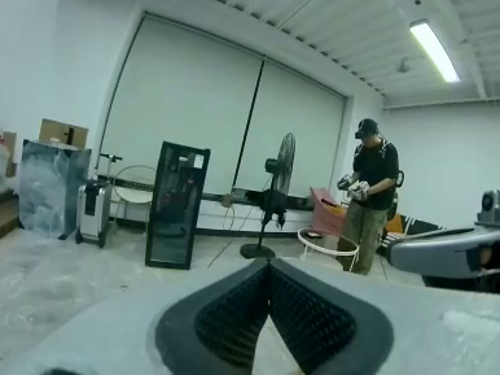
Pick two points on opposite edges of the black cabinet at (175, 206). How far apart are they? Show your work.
Real size ~ 39.7 cm
Opposite edges: (151, 202), (199, 211)
Size in the image = sqrt((199 - 151)**2 + (211 - 202)**2) = 49 px
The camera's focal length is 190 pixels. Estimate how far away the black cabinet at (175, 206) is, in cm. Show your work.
Depth = focal length * real size / size in the image = 190 * 39.7 / 49 = 153.9 cm
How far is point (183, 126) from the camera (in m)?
2.440
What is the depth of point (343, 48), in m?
2.701
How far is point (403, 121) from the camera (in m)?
3.454
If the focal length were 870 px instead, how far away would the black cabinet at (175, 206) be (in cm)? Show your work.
Depth = focal length * real size / size in the image = 870 * 39.7 / 49 = 704.9 cm
